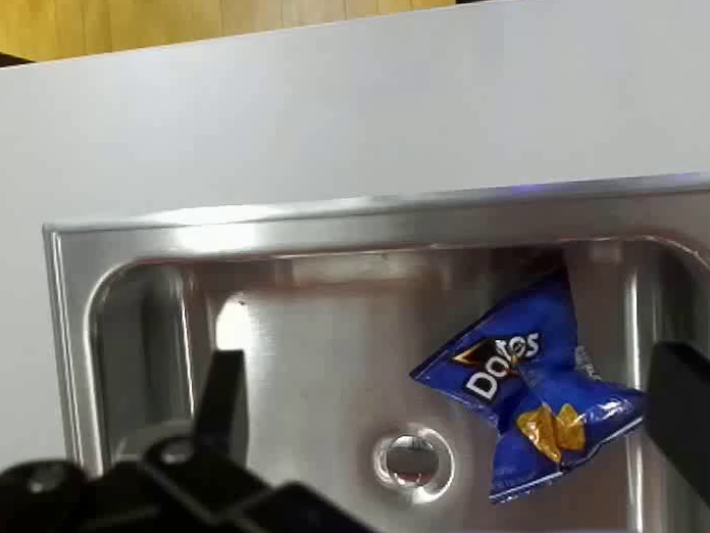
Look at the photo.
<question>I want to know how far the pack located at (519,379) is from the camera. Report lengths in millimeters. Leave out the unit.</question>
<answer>535</answer>
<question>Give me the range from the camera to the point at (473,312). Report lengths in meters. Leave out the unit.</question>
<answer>0.582</answer>
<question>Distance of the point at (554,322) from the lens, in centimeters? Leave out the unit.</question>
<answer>53.6</answer>
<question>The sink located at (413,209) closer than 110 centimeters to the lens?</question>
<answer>yes</answer>
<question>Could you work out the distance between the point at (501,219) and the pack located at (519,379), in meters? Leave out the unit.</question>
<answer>0.133</answer>
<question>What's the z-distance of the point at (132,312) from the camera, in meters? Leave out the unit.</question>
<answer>0.574</answer>
